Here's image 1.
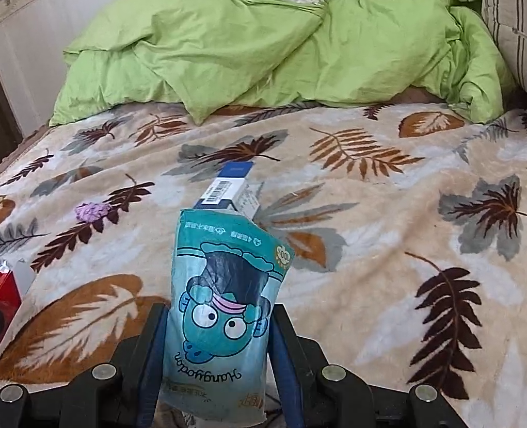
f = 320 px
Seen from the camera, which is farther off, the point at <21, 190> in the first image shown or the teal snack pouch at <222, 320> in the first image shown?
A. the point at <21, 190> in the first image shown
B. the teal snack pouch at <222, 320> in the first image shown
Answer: A
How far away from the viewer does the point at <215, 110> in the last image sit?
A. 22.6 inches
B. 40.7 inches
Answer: A
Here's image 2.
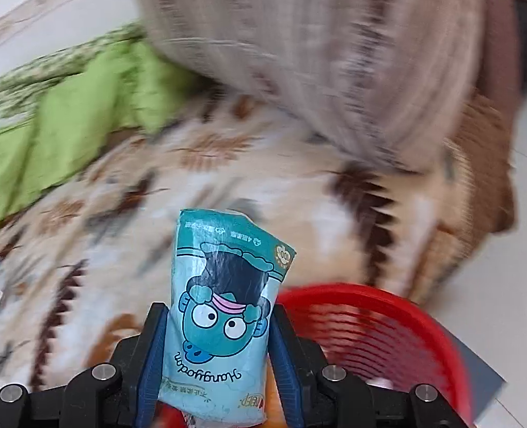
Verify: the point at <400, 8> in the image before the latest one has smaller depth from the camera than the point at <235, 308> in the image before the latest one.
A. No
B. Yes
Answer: A
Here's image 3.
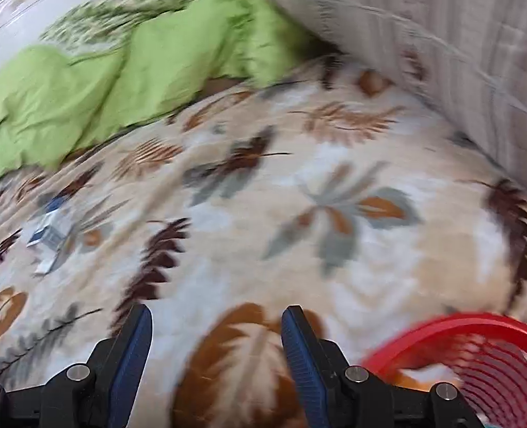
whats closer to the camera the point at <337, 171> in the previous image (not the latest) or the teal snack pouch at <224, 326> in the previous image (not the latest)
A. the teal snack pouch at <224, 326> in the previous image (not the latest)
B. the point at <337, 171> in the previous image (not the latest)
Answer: A
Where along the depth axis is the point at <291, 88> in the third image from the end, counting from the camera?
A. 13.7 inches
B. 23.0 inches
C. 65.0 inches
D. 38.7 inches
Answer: B
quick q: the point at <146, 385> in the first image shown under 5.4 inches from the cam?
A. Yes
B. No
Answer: A
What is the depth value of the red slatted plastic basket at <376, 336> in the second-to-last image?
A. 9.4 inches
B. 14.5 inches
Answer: A
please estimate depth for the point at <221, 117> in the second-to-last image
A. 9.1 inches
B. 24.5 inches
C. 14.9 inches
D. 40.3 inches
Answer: B
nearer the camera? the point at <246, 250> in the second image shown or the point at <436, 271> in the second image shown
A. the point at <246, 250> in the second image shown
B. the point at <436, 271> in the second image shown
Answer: A
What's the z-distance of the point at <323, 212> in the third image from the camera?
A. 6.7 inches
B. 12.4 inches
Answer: B
